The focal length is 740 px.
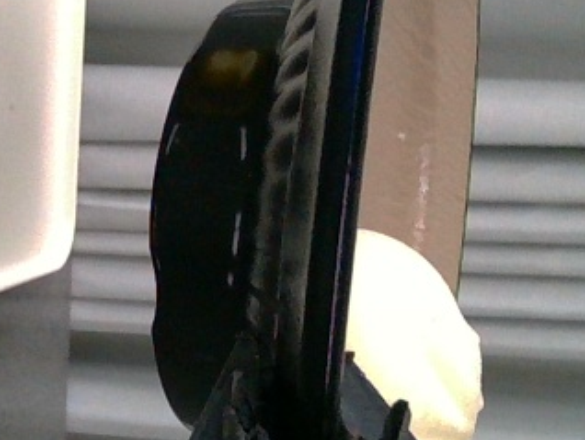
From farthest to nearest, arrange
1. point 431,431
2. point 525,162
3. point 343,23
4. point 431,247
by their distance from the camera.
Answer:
point 525,162
point 431,247
point 431,431
point 343,23

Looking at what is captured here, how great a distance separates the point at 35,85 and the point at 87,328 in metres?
0.21

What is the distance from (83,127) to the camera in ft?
1.84

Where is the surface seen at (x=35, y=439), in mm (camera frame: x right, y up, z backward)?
(-184, -157, -513)

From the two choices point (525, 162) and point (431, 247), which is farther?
point (525, 162)

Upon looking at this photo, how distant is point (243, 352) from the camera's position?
92 mm

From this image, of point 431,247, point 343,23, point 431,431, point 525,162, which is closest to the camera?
point 343,23

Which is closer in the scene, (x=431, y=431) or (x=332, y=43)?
(x=332, y=43)

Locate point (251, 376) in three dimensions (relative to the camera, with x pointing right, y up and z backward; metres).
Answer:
(-0.005, -0.018, -0.085)

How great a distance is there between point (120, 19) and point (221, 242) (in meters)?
0.49

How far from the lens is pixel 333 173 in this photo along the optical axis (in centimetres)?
8.0

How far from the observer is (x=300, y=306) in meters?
0.08

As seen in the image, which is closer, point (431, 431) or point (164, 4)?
point (431, 431)

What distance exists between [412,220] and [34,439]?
384 millimetres

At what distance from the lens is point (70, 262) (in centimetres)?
57.3

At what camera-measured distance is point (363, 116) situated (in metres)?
0.08

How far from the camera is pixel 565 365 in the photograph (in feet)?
1.88

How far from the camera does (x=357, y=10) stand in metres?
0.08

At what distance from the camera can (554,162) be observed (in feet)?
1.81

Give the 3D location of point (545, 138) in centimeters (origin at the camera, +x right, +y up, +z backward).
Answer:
(18.1, 5.9, -55.2)

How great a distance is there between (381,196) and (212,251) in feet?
0.29

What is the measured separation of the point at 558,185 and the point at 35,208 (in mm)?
371

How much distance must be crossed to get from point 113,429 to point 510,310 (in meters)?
0.32
